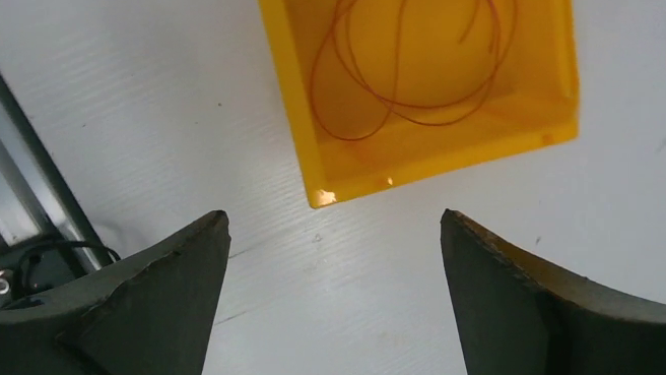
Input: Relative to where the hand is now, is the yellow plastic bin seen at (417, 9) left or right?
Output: right
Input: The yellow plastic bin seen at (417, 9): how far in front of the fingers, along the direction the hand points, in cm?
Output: 16.6 cm
